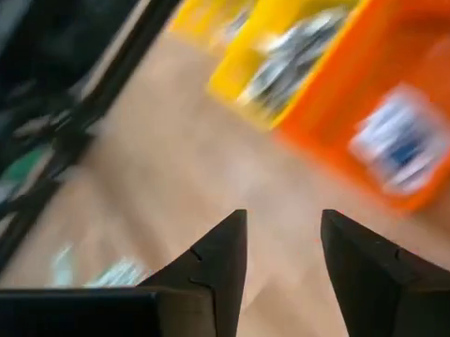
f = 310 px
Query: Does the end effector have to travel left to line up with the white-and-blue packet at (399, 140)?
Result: No.
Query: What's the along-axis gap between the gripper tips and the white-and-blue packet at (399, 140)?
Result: Approximately 106mm.
